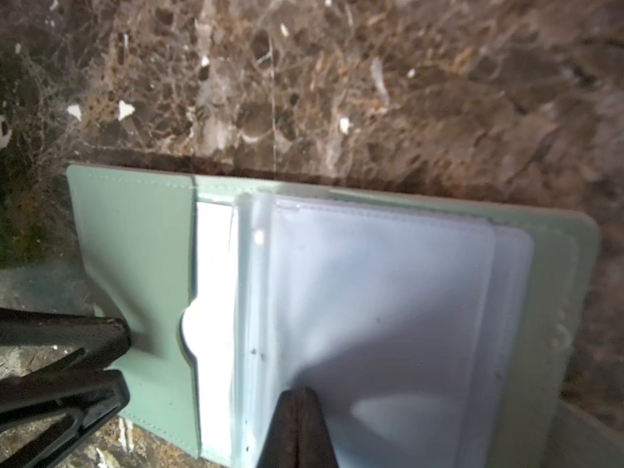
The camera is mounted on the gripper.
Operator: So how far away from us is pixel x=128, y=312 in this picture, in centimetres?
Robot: 12.0 centimetres.
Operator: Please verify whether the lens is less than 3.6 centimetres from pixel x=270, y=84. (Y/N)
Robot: N.
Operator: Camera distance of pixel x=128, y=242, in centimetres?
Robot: 11.3 centimetres.
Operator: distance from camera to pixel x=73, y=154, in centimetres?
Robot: 12.0 centimetres.
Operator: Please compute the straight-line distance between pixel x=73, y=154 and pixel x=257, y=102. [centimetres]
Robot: 8.9 centimetres.
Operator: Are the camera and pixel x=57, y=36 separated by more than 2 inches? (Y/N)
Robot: Y.
